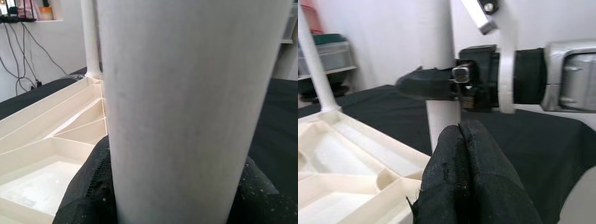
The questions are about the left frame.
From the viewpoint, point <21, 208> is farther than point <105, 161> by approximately 5 inches.
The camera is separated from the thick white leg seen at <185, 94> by 2 inches.
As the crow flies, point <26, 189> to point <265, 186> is 10 inches.
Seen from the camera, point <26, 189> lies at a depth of 9 inches.
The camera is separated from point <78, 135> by 12 inches.
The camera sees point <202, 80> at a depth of 2 inches.
